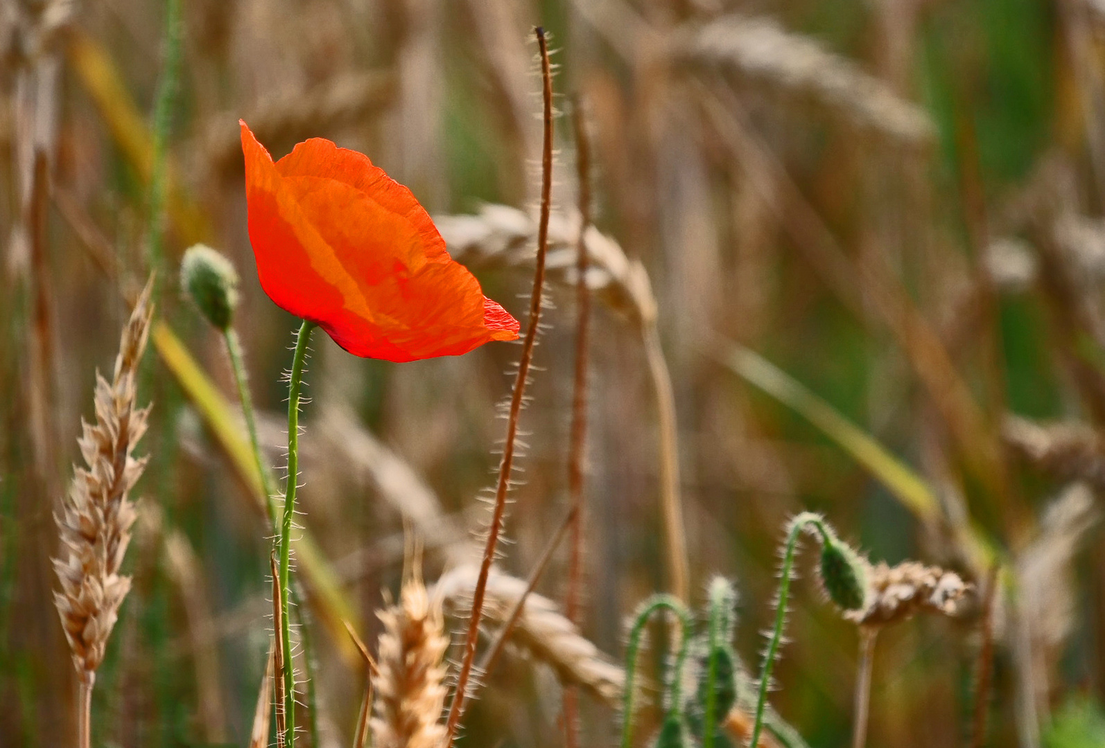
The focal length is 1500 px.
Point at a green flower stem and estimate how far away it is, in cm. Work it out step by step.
Location: (252, 422)
Endpoints: (228, 327), (276, 528)
Size in pixels = √((276 - 228)² + (528 - 327)²) = 207 px
True size ≈ 4.1 cm
Depth = focal length × true size / size in pixels = 1500 × 4.1 / 207 = 29.7 cm
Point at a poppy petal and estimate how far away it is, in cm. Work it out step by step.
Location: (360, 257)
Endpoints: (243, 152), (473, 348)
Size in pixels = √((473 - 243)² + (348 - 152)²) = 302 px
True size ≈ 5.4 cm
Depth = focal length × true size / size in pixels = 1500 × 5.4 / 302 = 26.8 cm
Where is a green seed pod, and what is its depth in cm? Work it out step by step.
Location: (210, 284)
Endpoints: (193, 245), (228, 329)
Size in pixels = √((228 - 193)² + (329 - 245)²) = 91 px
True size ≈ 1.9 cm
Depth = focal length × true size / size in pixels = 1500 × 1.9 / 91 = 31.3 cm
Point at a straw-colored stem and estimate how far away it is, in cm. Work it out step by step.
Location: (669, 467)
Endpoints: (656, 325), (682, 599)
Size in pixels = √((682 - 656)² + (599 - 325)²) = 275 px
True size ≈ 7.1 cm
Depth = focal length × true size / size in pixels = 1500 × 7.1 / 275 = 38.7 cm
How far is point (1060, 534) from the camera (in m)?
0.49
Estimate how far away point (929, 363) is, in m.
0.58
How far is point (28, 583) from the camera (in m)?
0.47
